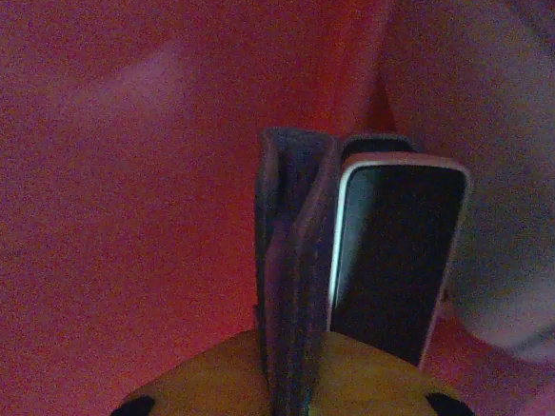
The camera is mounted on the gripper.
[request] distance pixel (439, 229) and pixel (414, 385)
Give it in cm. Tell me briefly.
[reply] The 3D distance between pixel (439, 229) and pixel (414, 385) comes to 6.5 centimeters.
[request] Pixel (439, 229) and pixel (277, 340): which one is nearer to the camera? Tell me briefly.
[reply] Of the two, pixel (439, 229) and pixel (277, 340), the one nearest the camera is pixel (277, 340).
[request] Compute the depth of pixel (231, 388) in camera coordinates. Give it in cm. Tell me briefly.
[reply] From the viewpoint of this photo, pixel (231, 388) is 6.7 centimeters away.
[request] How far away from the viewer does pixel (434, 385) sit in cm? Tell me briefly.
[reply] The distance from the camera to pixel (434, 385) is 6.4 centimeters.
